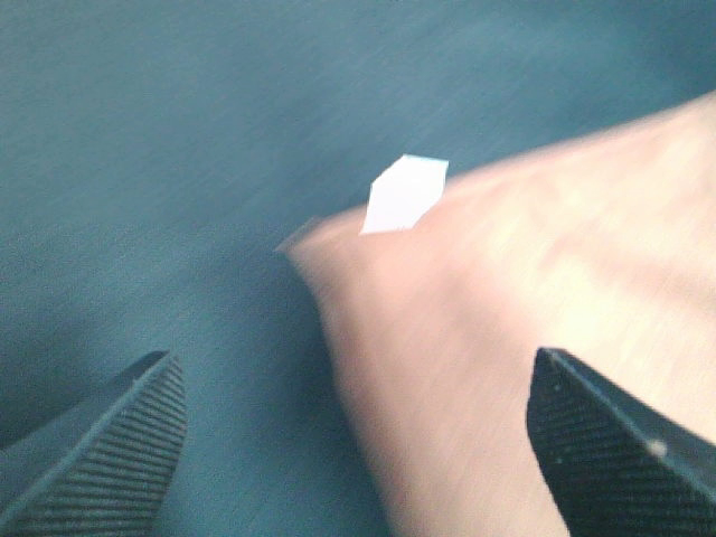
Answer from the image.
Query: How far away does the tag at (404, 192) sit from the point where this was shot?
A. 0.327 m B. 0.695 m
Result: A
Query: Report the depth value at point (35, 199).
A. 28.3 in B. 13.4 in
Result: B
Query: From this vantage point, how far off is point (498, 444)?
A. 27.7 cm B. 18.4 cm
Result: A
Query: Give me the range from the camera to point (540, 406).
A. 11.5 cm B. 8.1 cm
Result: A
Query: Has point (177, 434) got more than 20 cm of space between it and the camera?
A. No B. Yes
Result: A
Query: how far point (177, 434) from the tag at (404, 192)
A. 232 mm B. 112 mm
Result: A
